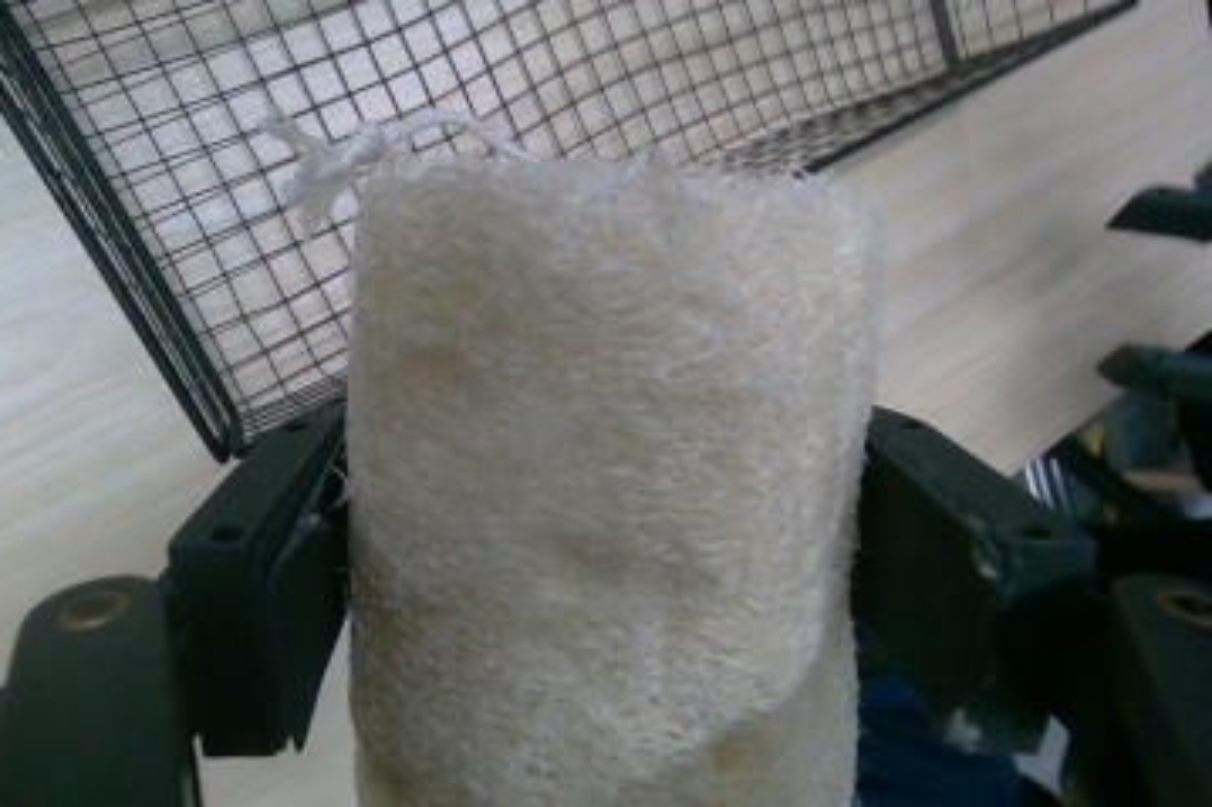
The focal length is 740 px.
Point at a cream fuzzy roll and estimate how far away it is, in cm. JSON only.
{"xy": [616, 339], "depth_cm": 6.7}
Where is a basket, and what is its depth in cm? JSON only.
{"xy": [757, 86], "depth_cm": 30.6}
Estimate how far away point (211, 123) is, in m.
0.229
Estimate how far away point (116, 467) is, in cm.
22.9
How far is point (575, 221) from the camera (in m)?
0.065
